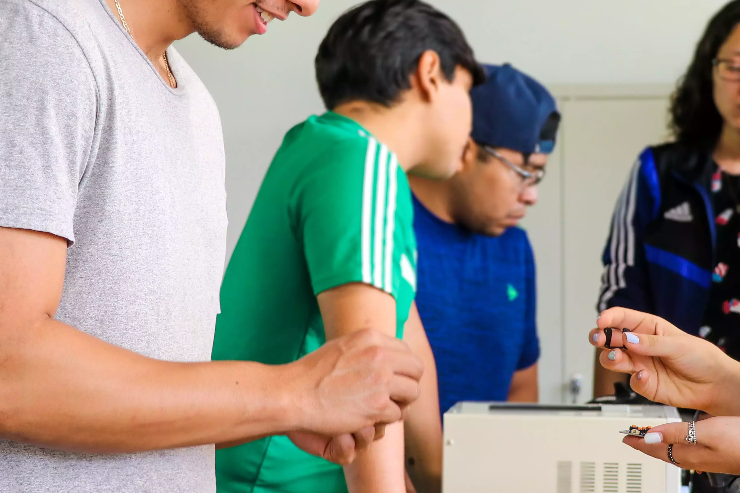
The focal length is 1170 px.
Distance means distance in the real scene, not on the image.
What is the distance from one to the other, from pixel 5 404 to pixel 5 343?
49 mm

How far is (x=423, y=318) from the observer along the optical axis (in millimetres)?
2686

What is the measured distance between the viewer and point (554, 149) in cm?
361

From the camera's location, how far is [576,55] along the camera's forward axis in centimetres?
442

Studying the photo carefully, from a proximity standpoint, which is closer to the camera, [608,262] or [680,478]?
[680,478]

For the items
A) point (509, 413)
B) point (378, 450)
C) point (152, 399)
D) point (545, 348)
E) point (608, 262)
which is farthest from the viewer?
point (545, 348)

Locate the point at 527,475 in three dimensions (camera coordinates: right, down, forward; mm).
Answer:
(248, 361, 1820)

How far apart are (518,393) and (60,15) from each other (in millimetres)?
2162

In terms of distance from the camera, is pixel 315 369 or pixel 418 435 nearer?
pixel 315 369

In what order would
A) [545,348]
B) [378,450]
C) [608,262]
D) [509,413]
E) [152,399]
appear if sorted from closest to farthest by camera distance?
[152,399], [378,450], [509,413], [608,262], [545,348]

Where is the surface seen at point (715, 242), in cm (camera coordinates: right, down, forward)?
(82, -1, 270)

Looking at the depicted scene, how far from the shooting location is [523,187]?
2670mm

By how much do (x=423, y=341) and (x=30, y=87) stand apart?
117 cm

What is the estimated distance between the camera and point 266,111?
185 inches

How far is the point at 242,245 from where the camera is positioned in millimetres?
1680

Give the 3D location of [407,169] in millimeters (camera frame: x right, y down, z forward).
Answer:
(66, -130, 1992)

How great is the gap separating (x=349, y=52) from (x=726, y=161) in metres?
1.21

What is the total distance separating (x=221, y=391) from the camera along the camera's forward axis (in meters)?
1.00

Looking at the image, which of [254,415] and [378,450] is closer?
[254,415]

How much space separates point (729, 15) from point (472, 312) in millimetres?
938

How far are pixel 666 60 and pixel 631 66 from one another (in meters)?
0.13

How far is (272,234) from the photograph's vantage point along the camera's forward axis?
1631mm

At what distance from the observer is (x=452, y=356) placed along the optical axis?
271cm
